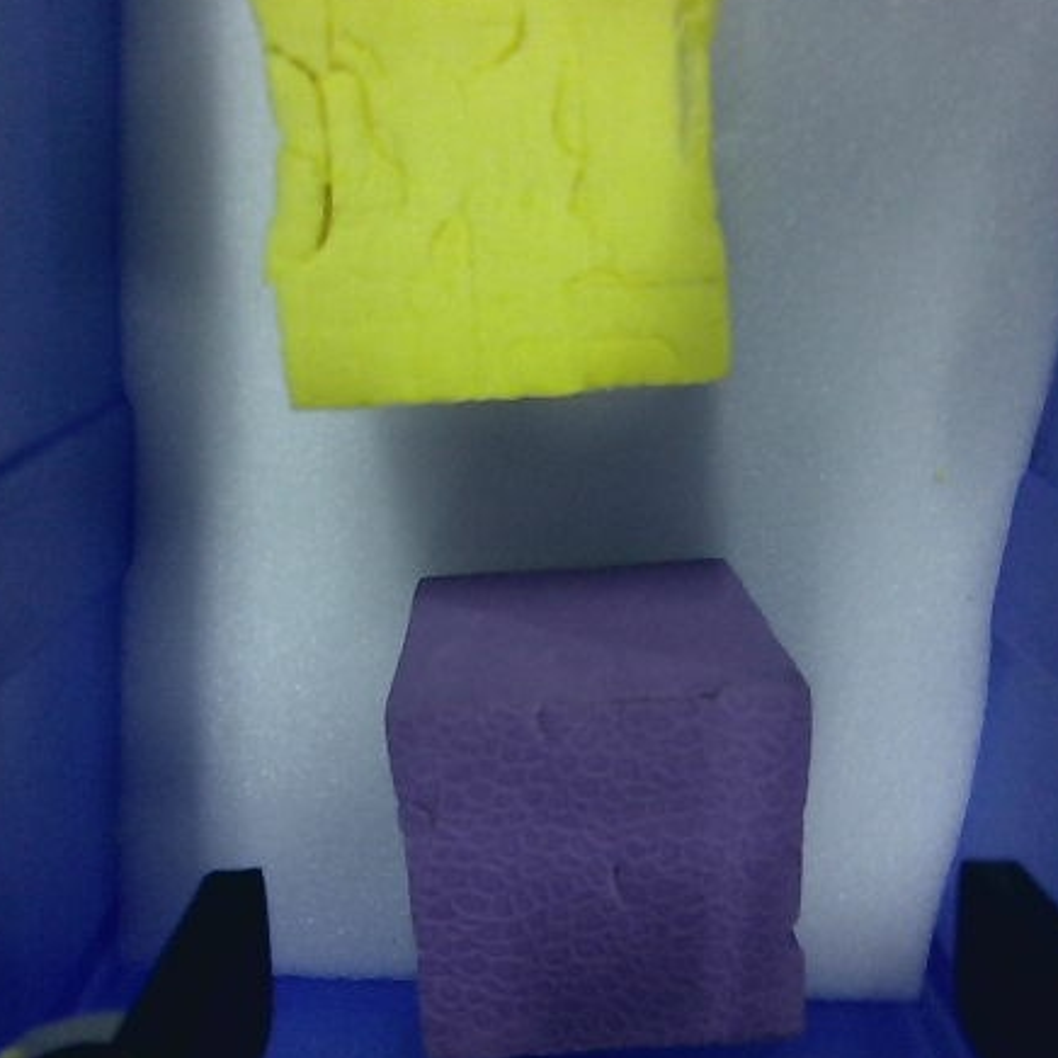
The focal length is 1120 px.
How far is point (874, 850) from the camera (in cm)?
23.0
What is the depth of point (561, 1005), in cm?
17.2
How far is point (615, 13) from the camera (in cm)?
13.8
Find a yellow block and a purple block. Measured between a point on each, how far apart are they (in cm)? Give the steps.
Yellow block: at (498, 146), depth ≈ 14.2 cm
Purple block: at (603, 806), depth ≈ 16.3 cm
Difference across the image ≈ 9.1 cm
Depth difference = 16.3 − 14.2 = 2.1 cm
Distance = √(difference across the image² + depth difference²) = √(9.1² + 2.1²) = 9.3 cm
